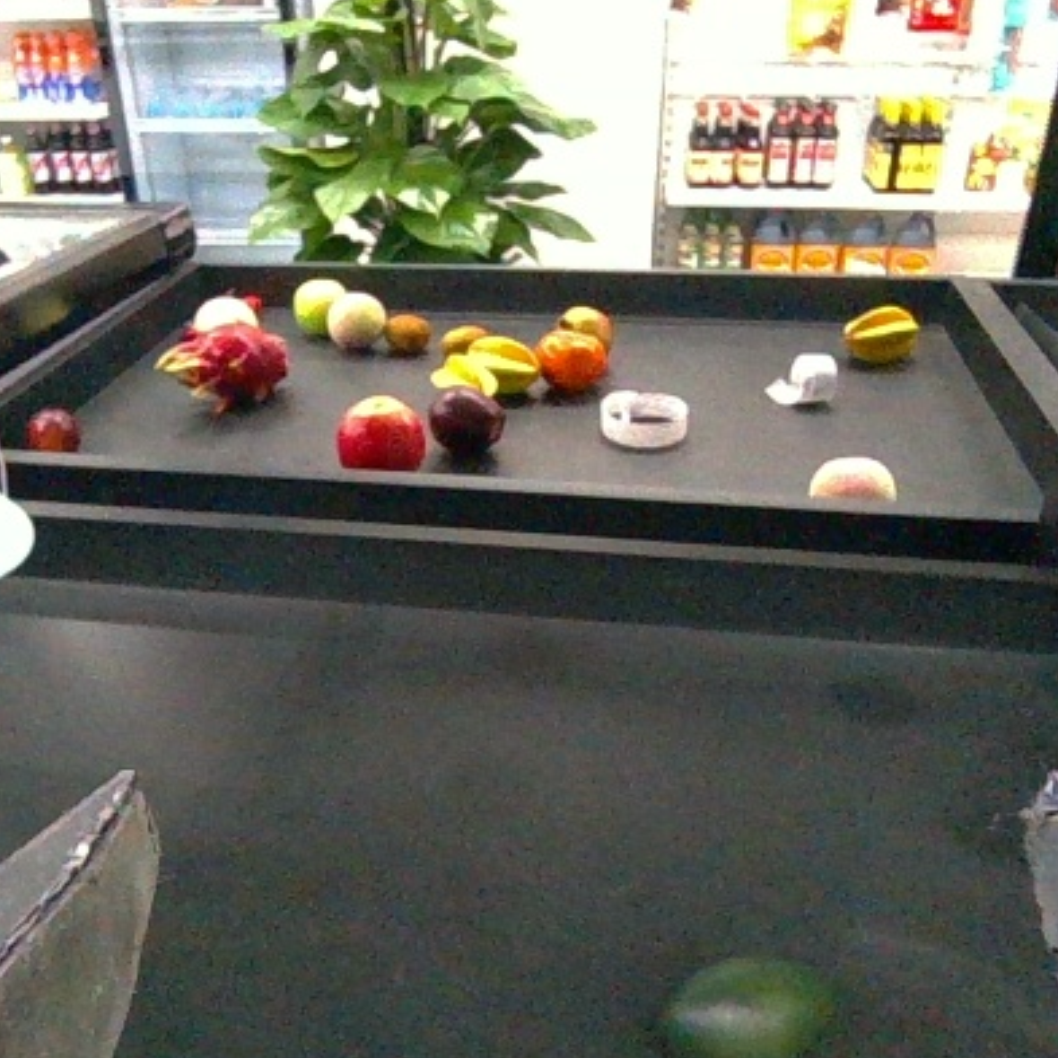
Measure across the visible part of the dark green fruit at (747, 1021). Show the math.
Physical size ≈ 8.6 cm
Edges: (660, 1021), (830, 1021)
Apparent size = 830 - 660 = 170 px
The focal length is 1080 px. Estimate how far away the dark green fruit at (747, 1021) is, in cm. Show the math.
Distance from the camera = focal length × physical size / apparent size = 1080 × 8.6 / 170 = 54.6 cm
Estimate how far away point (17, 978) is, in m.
0.075
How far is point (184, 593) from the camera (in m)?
0.961
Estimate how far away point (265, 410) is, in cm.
130.4
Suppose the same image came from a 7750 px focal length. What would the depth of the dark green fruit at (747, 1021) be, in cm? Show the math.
Distance from the camera = focal length × physical size / apparent size = 7750 × 8.6 / 170 = 392.1 cm
